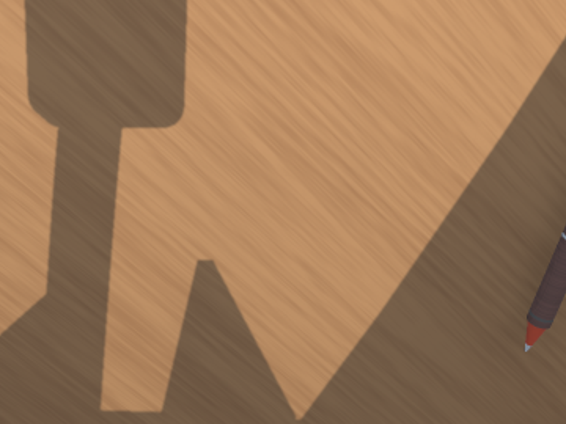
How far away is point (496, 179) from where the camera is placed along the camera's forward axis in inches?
12.31

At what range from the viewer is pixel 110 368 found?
1.139ft

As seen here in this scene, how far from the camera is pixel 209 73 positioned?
0.922 ft

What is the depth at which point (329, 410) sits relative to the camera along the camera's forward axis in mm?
368

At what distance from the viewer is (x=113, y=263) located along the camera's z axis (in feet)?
1.048

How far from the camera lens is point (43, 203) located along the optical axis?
303 mm

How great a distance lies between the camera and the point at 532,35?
11.19 inches
